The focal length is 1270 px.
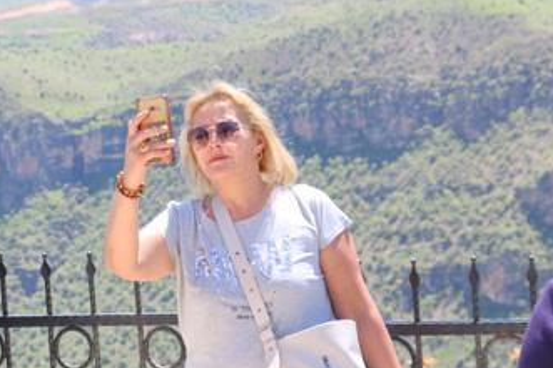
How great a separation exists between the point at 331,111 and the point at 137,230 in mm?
55214

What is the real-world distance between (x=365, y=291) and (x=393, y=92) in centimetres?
5480

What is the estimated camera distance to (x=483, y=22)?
60.1 metres

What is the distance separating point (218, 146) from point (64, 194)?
58.7 meters

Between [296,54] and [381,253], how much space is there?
21.9 meters

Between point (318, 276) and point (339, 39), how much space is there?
61283 millimetres

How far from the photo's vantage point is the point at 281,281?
2787mm

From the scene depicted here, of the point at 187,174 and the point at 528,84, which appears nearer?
the point at 187,174

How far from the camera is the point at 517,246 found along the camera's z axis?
46422 millimetres

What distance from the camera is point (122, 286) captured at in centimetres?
3545

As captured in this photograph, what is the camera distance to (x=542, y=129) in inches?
2069

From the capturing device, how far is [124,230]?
113 inches

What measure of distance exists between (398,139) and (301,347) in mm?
54095

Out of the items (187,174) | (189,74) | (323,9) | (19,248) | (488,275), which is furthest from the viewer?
(323,9)

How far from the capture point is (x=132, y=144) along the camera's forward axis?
2886 millimetres

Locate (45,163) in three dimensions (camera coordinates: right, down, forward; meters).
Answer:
(-11.19, -1.03, 61.19)

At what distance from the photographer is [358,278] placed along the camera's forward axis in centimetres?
285

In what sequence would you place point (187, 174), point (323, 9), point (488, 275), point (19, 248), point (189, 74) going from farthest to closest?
point (323, 9) → point (189, 74) → point (19, 248) → point (488, 275) → point (187, 174)

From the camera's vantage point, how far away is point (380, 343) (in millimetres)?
2840

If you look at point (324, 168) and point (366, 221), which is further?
point (324, 168)

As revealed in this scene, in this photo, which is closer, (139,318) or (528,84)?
(139,318)

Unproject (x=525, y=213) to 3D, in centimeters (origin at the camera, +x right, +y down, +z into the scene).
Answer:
(918, 111, 4779)

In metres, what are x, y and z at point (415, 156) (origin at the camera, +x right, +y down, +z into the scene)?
(5.89, -1.15, 54.89)
